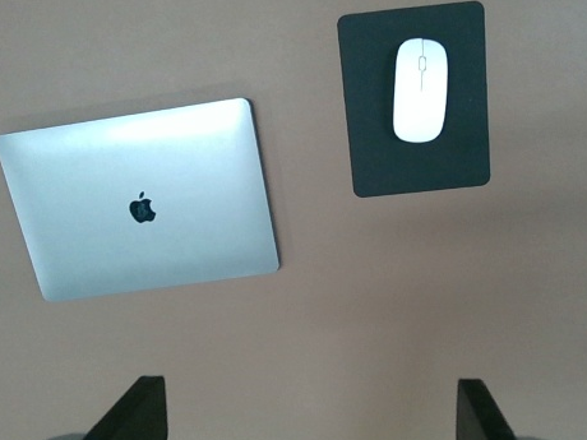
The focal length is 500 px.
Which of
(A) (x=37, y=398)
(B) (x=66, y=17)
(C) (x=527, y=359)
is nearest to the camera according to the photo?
(B) (x=66, y=17)

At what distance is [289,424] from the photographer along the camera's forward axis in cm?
68.2

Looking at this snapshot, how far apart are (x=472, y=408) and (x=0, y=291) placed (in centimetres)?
68.8

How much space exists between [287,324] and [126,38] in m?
0.39

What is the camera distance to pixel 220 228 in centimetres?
61.3

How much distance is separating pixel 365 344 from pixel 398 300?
7.6cm

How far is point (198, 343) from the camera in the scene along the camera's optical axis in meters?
0.66

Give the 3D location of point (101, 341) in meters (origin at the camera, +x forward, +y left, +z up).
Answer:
(0.676, 0.251, -0.159)

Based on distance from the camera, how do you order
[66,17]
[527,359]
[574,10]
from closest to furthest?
1. [574,10]
2. [66,17]
3. [527,359]

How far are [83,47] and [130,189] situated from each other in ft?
0.55

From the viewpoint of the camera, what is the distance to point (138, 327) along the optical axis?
2.184 ft

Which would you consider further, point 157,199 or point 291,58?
point 157,199

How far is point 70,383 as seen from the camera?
69.5cm

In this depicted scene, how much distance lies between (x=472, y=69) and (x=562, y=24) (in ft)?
0.36

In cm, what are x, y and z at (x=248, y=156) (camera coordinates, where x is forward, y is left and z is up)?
(58.7, 5.2, 7.5)

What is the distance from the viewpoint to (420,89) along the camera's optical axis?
0.53m

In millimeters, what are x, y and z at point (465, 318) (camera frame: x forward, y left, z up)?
(621, -222, -127)

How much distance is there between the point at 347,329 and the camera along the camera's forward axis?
2.099ft

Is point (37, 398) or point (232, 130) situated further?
point (37, 398)

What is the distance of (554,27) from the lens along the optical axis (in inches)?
20.76

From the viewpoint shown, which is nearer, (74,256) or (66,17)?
(66,17)

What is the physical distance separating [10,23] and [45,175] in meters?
0.17

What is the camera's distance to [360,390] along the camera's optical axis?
0.66 meters
